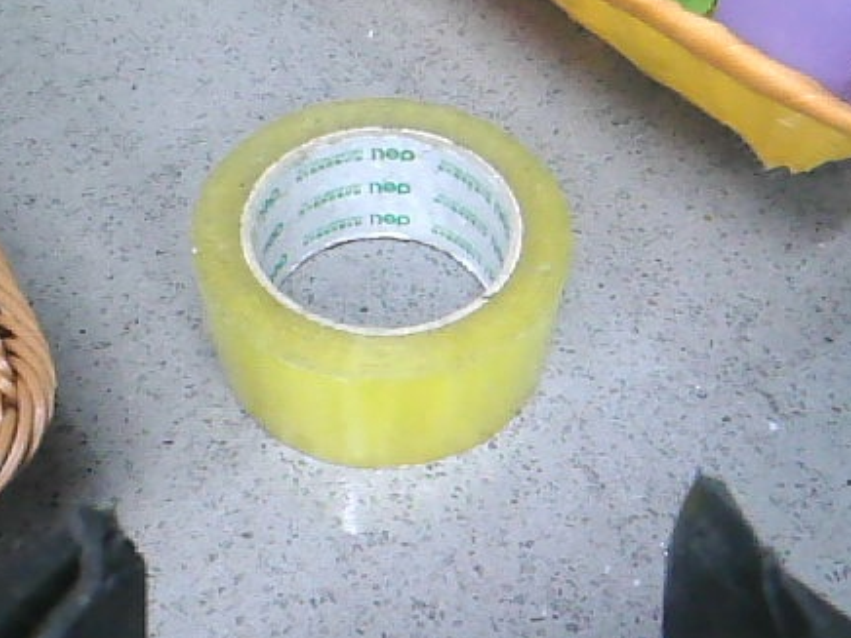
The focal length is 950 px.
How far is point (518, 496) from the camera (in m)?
0.283
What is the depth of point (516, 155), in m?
0.297
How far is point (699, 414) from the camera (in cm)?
30.1
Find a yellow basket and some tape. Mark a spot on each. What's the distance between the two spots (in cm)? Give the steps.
Yellow basket: pixel (801, 129), depth ≈ 30.6 cm
Tape: pixel (371, 168), depth ≈ 31.4 cm
Offset in the image plane ≈ 13.7 cm
Depth offset = 31.4 - 30.6 = 0.8 cm
Total distance = √(offset in the image plane² + depth offset²) = √(13.7² + 0.8²) = 13.7 cm
